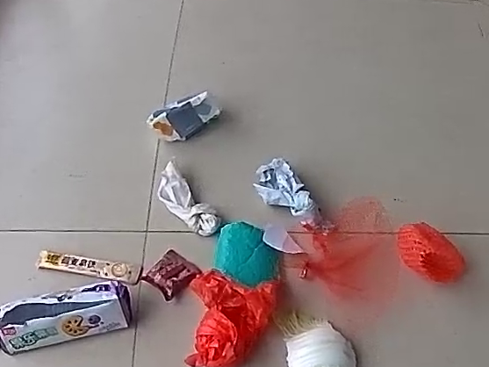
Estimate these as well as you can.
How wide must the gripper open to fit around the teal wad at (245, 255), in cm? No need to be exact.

Around 9 cm.

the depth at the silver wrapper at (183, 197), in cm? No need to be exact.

Around 93 cm.

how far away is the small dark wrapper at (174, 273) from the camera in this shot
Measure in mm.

Around 874 mm.

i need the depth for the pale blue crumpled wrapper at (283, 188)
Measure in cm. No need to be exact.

Around 93 cm.

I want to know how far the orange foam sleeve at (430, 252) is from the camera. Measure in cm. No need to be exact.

Around 88 cm.

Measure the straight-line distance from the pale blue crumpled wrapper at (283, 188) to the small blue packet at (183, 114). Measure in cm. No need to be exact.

Around 20 cm.

